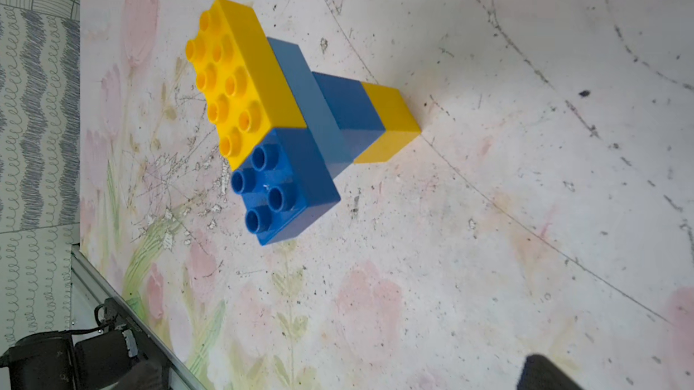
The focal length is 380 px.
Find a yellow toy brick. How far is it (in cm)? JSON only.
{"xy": [242, 84], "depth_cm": 14.7}
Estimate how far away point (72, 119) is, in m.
0.688
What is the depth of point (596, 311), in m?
0.172
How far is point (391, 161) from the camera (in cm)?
24.2
